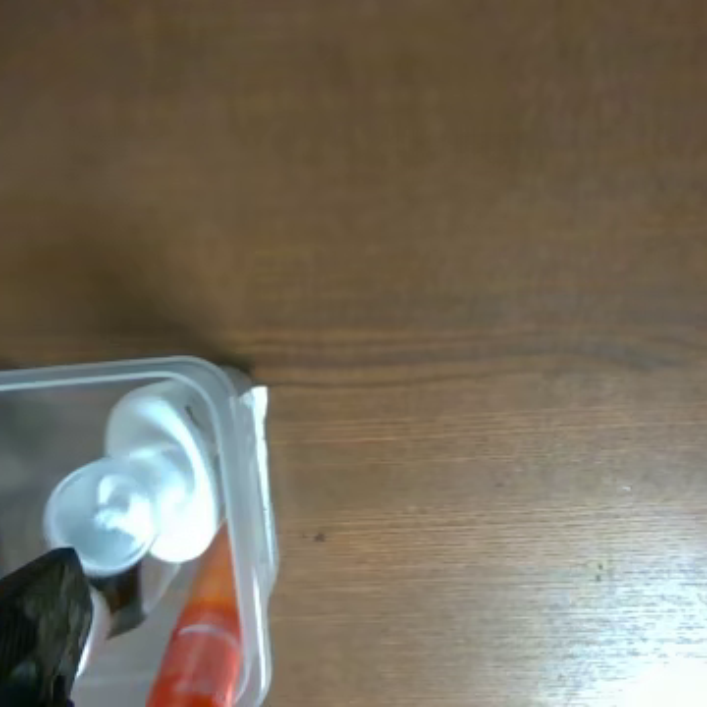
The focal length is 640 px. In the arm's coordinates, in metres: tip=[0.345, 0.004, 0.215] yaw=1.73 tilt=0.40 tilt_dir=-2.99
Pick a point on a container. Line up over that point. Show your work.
Container: at (20, 421)
Where the gripper would land: (376, 409)
Offset right in the image ≈ -0.178 m
Offset up in the image ≈ -0.008 m
Image right, in the arm's axes = (cos(yaw), sin(yaw)) = (cos(1.73), sin(1.73)) = (-0.159, 0.987)
Image up, in the arm's axes = (-sin(yaw), cos(yaw)) = (-0.987, -0.159)
Move = offset right · image right + offset up · image up = -0.178 · (-0.159, 0.987) + (-0.008) · (-0.987, -0.159) = (0.036, -0.174) m
Target = tip + move = (0.345, 0.004) + (0.036, -0.174) = (0.381, -0.170) m
Distance to move = √(0.036² + (-0.174)²) = 0.178 m
Lined up before the move (within 0.02 m)? 0.178 ≥ 0.02, so no
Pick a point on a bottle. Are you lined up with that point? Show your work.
Bottle: at (213, 668)
Where the gripper would land: (376, 409)
Offset right in the image ≈ -0.055 m
Offset up in the image ≈ -0.077 m
Image right, in the arm's axes = (cos(yaw), sin(yaw)) = (cos(1.73), sin(1.73)) = (-0.159, 0.987)
Image up, in the arm's axes = (-sin(yaw), cos(yaw)) = (-0.987, -0.159)
Move = offset right · image right + offset up · image up = -0.055 · (-0.159, 0.987) + (-0.077) · (-0.987, -0.159) = (0.085, -0.042) m
Target = tip + move = (0.345, 0.004) + (0.085, -0.042) = (0.430, -0.038) m
Distance to move = √(0.085² + (-0.042)²) = 0.095 m
Lined up (within 0.02 m)? 0.095 ≥ 0.02, so no
